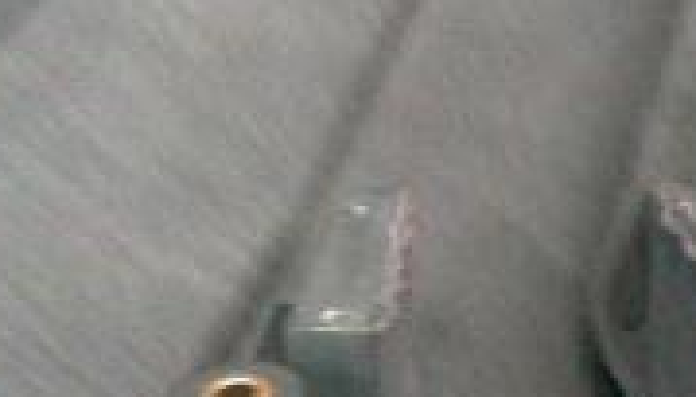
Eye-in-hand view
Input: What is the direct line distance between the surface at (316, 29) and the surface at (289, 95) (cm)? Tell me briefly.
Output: Estimated: 1.4 centimetres.
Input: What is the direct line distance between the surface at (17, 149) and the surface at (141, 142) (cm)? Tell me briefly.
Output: Estimated: 1.7 centimetres.
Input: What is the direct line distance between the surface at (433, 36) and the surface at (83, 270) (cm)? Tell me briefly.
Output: Estimated: 6.4 centimetres.
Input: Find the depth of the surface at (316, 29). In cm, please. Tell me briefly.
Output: Maybe 14.0 centimetres.
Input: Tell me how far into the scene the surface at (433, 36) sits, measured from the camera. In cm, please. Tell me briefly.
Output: Approximately 13.8 centimetres.
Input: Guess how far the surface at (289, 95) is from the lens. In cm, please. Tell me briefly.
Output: Roughly 13.3 centimetres from the viewpoint.
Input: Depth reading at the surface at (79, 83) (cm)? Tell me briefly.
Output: The surface at (79, 83) sits about 13.6 centimetres away.
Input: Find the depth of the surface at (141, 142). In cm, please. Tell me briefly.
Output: The surface at (141, 142) sits about 12.9 centimetres away.
